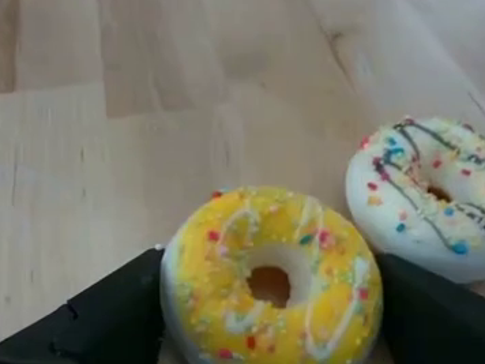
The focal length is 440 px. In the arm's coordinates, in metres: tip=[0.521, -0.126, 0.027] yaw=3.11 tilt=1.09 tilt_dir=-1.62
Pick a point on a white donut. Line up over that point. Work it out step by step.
White donut: at (444, 196)
Going straight down, the gripper lands at: (276, 270)
Gap right in the image ≈ 0.043 m
Gap up in the image ≈ 0.015 m
Image right, in the arm's axes = (cos(yaw), sin(yaw)) = (cos(3.11), sin(3.11)) = (-1.000, 0.032)
Image up, in the arm's axes = (-sin(yaw), cos(yaw)) = (-0.032, -1.000)
Move = gap right × image right + gap up × image up = 0.043 × (-1.000, 0.032) + 0.015 × (-0.032, -1.000) = (-0.043, -0.014) m
Target = tip + move = (0.521, -0.126) + (-0.043, -0.014) = (0.478, -0.140) m
Length of the move = √((-0.043)² + (-0.014)²) = 0.045 m
Lined up to begin with (within 0.02 m)? 0.045 ≥ 0.02, so no
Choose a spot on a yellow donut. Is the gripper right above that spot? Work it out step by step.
Yellow donut: at (270, 288)
Going straight down, the gripper lands at: (276, 270)
Gap right in the image ≈ -0.003 m
Gap up in the image ≈ -0.008 m
Image right, in the arm's axes = (cos(yaw), sin(yaw)) = (cos(3.11), sin(3.11)) = (-1.000, 0.032)
Image up, in the arm's axes = (-sin(yaw), cos(yaw)) = (-0.032, -1.000)
Move = gap right × image right + gap up × image up = -0.003 × (-1.000, 0.032) + (-0.008) × (-0.032, -1.000) = (0.003, 0.008) m
Target = tip + move = (0.521, -0.126) + (0.003, 0.008) = (0.524, -0.118) m
Length of the move = √(0.003² + 0.008²) = 0.009 m
Lined up (within 0.02 m)? 0.009 < 0.02, so yes
